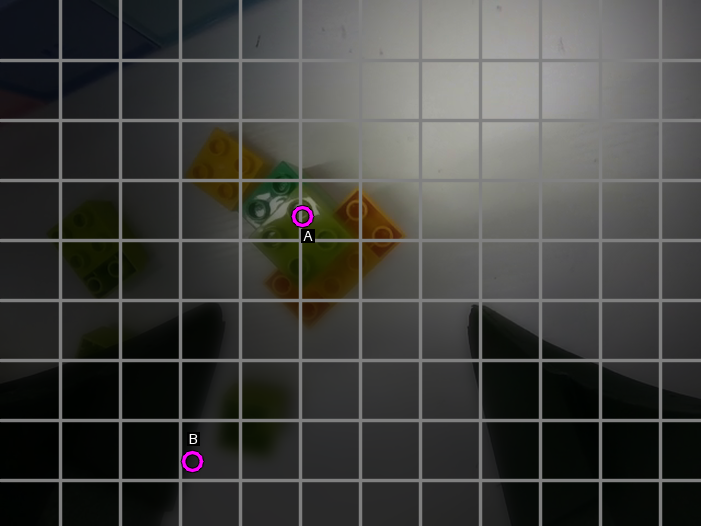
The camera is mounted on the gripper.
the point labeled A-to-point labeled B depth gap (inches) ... 4
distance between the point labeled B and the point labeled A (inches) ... 7
